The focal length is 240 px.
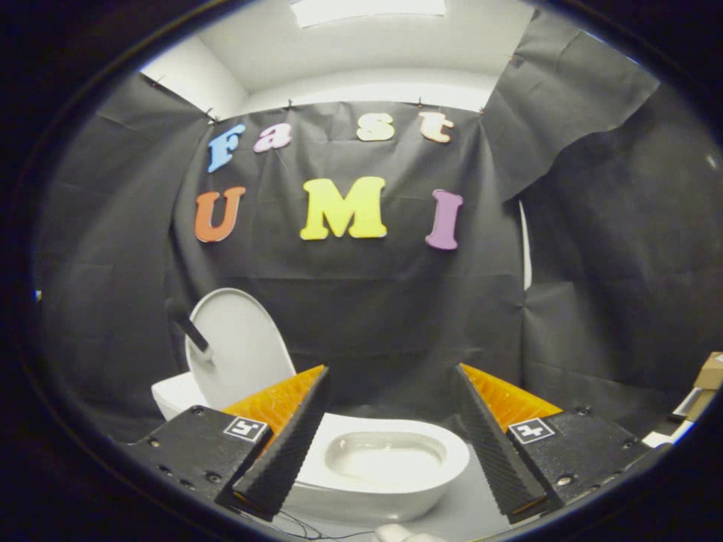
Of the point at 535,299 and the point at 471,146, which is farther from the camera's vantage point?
the point at 471,146

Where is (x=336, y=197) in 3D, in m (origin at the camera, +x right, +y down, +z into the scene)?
(-0.125, -0.386, 1.073)

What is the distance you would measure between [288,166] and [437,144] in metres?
0.761

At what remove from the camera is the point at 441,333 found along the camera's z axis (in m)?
1.017

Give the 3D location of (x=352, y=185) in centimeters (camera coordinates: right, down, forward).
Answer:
(-5.4, -45.5, 106.9)

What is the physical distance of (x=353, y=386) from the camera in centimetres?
105.0

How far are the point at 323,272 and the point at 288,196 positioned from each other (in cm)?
46.0

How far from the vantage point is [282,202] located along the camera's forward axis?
1.088 meters

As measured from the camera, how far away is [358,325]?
1.057m

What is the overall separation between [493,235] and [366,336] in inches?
30.56

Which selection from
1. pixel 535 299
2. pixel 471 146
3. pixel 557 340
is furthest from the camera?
pixel 471 146

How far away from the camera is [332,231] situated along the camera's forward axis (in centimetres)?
107.2

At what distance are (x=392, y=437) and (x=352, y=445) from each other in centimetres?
11.3

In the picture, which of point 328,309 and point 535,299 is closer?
point 535,299

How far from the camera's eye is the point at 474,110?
39.59 inches

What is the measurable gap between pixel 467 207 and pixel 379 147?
21.63 inches

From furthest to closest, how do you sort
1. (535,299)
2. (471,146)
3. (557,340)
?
(471,146), (535,299), (557,340)

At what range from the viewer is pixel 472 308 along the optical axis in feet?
3.222

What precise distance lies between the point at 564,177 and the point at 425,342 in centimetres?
96.5

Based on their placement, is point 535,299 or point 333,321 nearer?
point 535,299

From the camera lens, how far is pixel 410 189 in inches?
41.11

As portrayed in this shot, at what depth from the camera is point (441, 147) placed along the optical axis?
1033 mm

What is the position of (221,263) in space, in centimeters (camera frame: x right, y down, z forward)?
(-73.0, -4.8, 110.4)
